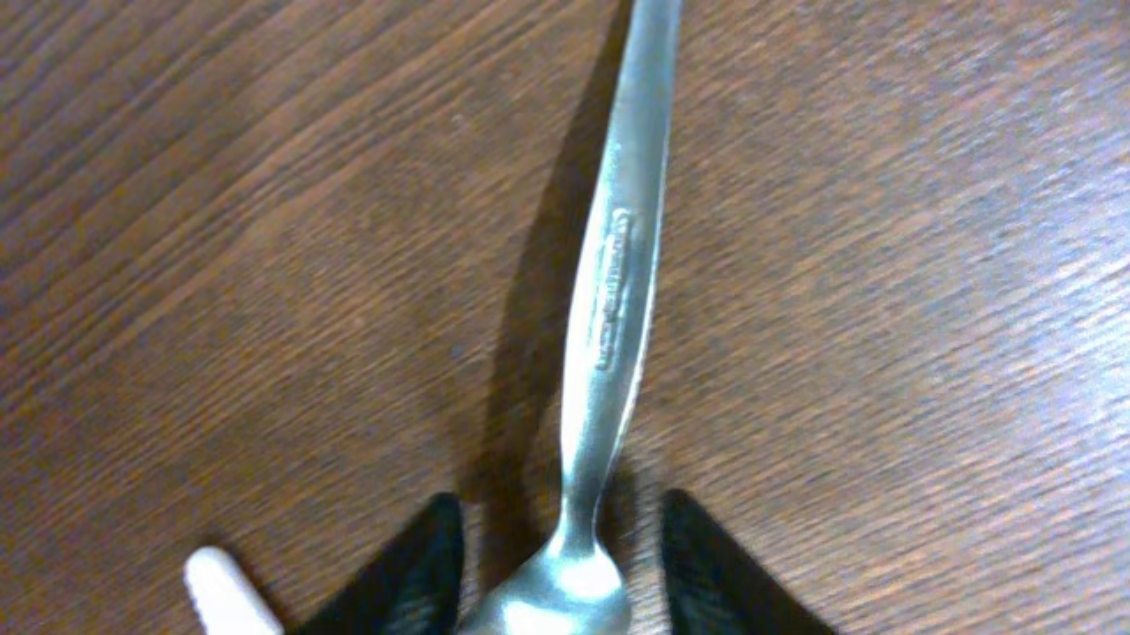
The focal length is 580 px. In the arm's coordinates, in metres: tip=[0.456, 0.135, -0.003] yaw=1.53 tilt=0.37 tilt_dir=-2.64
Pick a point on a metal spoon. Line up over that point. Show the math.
Metal spoon: at (562, 597)
Going straight down, the gripper lands at: (561, 521)
Offset right in the picture: about 0.000 m
Offset up in the picture: about -0.012 m
Picture right, in the arm's axes = (cos(yaw), sin(yaw)) = (cos(1.53), sin(1.53)) = (0.041, 0.999)
Picture up, in the arm's axes = (-sin(yaw), cos(yaw)) = (-0.999, 0.041)
Move = offset right * picture right + offset up * picture up = 0.000 * (0.041, 0.999) + (-0.012) * (-0.999, 0.041) = (0.012, 0.000) m
Goal = tip + move = (0.456, 0.135) + (0.012, 0.000) = (0.468, 0.135) m
Length of the move = sqrt(0.012^2 + 0.000^2) = 0.012 m
Lined up before moving (within 0.02 m)? 0.012 < 0.02, so yes
